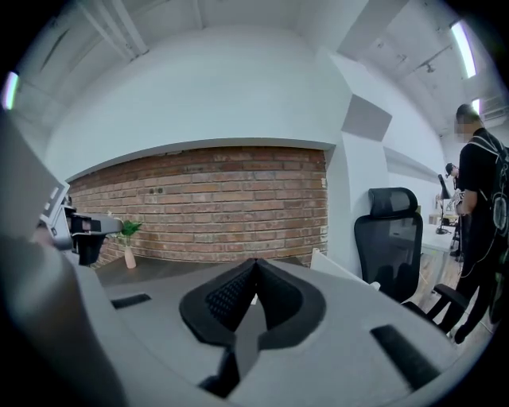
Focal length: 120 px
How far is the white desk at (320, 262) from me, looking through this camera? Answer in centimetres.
48.8 centimeters.
